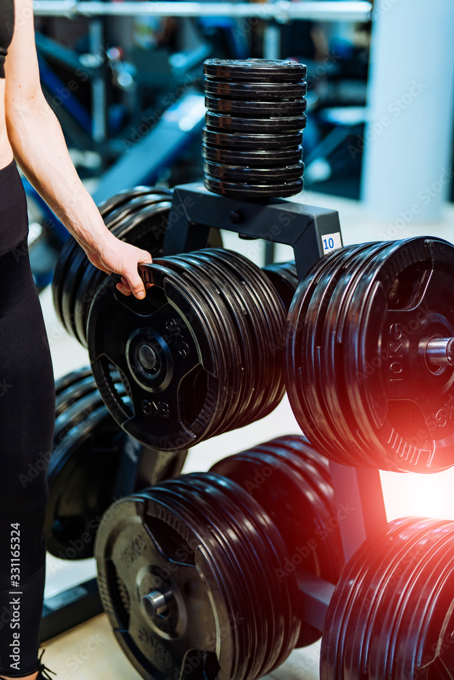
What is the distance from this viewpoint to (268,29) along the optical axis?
512cm

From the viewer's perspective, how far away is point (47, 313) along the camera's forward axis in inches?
157

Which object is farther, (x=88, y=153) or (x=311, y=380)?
(x=88, y=153)

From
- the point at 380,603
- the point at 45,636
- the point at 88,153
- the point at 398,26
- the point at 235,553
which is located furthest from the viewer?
the point at 88,153

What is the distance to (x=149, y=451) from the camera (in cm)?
177

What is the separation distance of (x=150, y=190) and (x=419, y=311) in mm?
866

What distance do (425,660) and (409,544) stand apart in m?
0.19

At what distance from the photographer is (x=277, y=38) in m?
5.08

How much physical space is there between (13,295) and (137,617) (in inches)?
32.1

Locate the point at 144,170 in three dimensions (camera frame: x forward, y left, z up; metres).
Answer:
(4.56, 0.51, 1.06)

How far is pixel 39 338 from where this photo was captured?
1216 mm

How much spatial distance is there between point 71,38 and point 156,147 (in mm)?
6028

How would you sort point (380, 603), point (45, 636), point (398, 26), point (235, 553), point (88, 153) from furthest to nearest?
point (88, 153) → point (398, 26) → point (45, 636) → point (235, 553) → point (380, 603)

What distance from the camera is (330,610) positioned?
4.17 ft

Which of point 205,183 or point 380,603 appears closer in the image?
point 380,603

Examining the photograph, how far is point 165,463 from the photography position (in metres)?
1.89

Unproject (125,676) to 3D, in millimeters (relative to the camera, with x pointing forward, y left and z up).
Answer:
(1691, 235, -781)

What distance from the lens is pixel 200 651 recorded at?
153 cm

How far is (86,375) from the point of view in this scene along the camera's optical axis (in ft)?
6.35

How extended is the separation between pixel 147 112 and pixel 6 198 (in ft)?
19.3

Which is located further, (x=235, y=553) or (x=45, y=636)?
(x=45, y=636)

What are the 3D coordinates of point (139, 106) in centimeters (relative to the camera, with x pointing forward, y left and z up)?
(678, 81, 217)

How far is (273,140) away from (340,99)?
7.30 m
